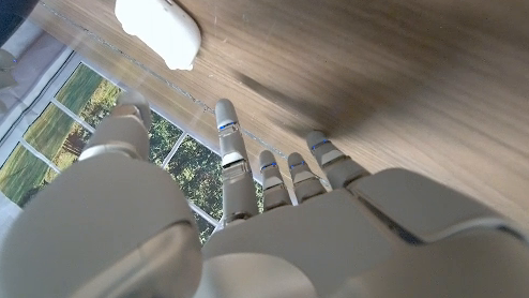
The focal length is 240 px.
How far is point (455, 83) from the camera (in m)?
0.090
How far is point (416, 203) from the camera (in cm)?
6.3
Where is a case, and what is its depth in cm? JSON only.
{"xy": [157, 20], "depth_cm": 15.6}
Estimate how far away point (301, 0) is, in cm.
10.1
